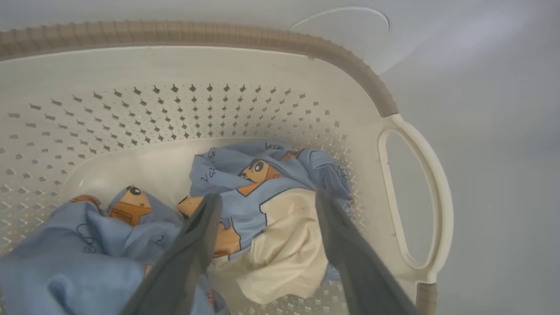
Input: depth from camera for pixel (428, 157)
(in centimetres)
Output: Around 14.5 centimetres.
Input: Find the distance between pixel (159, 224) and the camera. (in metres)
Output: Around 0.193 metres.
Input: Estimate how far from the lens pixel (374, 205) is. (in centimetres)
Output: Around 18.1 centimetres.
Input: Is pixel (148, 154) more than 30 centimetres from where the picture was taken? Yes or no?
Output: No.
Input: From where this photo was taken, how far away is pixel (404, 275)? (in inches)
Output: Around 6.4 inches.
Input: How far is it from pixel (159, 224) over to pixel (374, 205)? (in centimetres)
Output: Around 16.8 centimetres.
